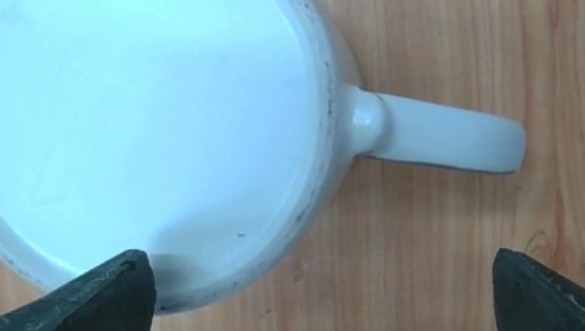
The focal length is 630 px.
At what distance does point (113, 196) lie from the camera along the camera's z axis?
5.97 inches

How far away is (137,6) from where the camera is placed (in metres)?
0.147

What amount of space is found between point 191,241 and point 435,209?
127mm

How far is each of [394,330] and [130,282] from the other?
145 millimetres

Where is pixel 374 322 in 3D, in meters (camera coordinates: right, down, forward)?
(0.034, 0.065, 0.254)

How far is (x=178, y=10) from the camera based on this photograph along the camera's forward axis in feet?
0.478

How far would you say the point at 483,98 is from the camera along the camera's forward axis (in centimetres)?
24.0

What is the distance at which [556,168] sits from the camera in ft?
0.780

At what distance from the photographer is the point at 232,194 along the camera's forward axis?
0.480 ft

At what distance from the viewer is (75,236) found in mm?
155

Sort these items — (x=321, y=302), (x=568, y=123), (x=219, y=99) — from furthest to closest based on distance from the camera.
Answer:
(x=321, y=302)
(x=568, y=123)
(x=219, y=99)

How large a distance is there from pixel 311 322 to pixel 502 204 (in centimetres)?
9.2

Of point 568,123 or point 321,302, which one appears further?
point 321,302

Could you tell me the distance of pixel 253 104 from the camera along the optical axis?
14.4 cm

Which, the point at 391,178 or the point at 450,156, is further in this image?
the point at 391,178

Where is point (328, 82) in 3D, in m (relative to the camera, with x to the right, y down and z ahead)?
(0.008, -0.018, 0.141)

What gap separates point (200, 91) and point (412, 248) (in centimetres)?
13.4

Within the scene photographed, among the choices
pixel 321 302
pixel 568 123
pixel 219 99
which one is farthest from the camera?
pixel 321 302

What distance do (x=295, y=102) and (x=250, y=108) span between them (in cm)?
1.1

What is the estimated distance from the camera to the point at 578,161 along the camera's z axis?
236 mm

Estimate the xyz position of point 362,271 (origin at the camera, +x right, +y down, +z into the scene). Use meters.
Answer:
(0.029, 0.044, 0.253)

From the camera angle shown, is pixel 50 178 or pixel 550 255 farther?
pixel 550 255

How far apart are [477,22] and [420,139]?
103 mm
